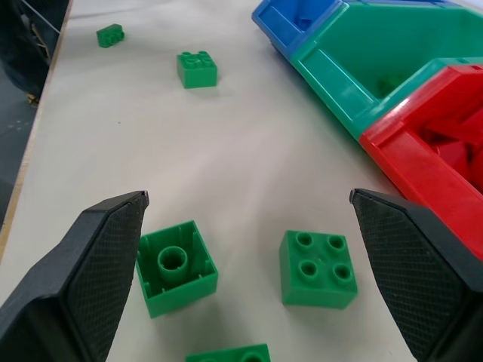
If a depth image from this camera shows near things brighter, would the green brick at (179,253) appear darker than the block at (197,68)? no
With one ping from a sonar on the camera, would it pick up the echo off the block at (197,68) before the one off the green brick at (179,253)? no
